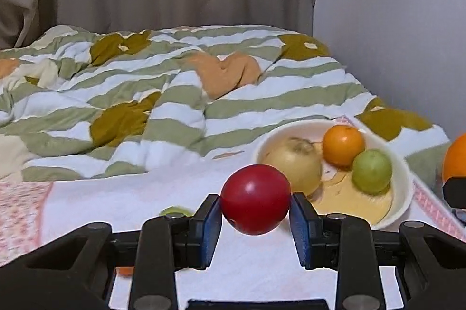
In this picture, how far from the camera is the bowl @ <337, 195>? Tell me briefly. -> Around 16.6 in.
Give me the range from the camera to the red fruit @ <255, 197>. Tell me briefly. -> About 5.6 in.
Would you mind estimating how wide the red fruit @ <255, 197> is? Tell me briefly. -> Probably around 1.2 in.
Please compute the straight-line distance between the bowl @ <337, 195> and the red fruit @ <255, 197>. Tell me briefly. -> Looks like 11.8 in.
